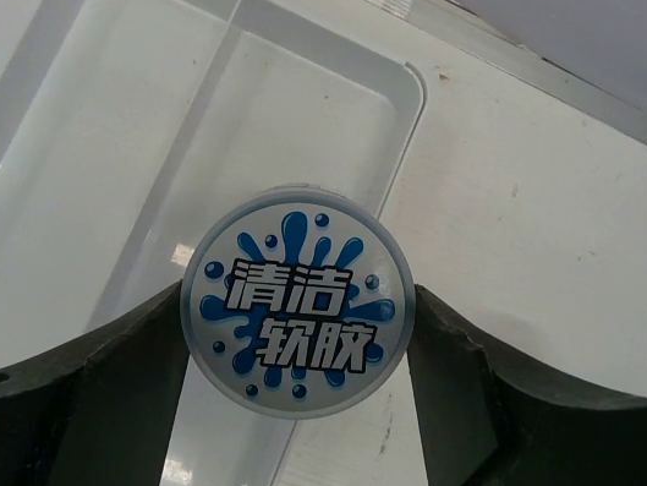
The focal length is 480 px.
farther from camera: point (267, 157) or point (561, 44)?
point (561, 44)
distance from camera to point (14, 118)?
around 0.237 m
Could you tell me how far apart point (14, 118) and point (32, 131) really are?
around 0.011 m
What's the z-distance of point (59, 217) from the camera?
around 0.237 m
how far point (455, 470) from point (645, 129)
around 0.320 m
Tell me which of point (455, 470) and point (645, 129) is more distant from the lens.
point (645, 129)
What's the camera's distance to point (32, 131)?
around 0.238 m
